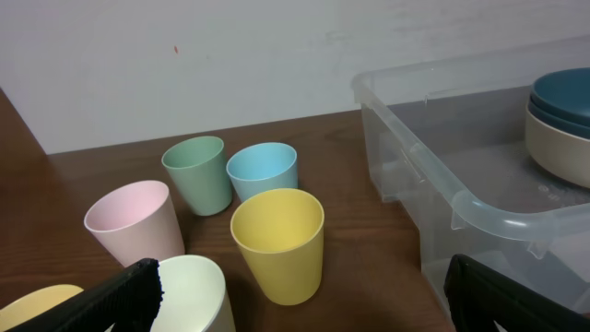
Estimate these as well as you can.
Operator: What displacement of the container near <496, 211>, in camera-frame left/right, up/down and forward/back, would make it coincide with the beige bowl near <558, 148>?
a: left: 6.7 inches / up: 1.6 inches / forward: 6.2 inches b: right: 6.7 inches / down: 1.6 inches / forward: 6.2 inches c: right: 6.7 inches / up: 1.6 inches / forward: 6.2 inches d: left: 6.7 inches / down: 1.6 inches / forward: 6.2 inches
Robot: c: right: 6.7 inches / up: 1.6 inches / forward: 6.2 inches
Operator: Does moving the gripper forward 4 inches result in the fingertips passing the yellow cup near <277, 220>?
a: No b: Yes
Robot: a: No
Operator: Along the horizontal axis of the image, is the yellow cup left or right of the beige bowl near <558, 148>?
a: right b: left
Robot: b: left
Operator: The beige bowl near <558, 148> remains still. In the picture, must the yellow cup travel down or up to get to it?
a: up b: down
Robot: a: up
